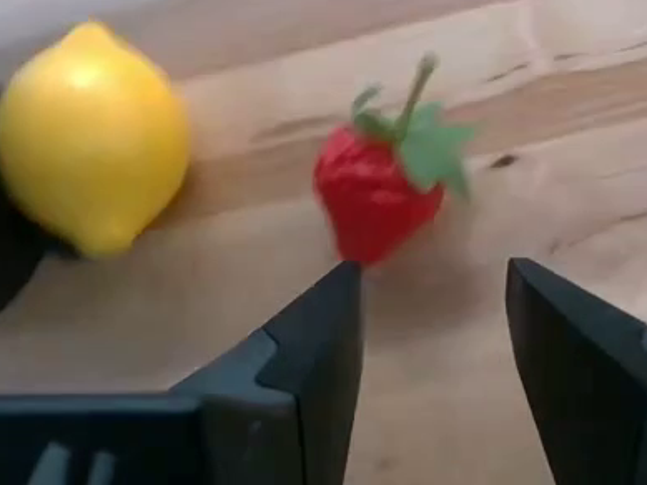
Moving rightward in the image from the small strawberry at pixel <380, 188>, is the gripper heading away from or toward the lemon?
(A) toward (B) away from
B
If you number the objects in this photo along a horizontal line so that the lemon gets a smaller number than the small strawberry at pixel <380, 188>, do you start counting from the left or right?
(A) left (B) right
A
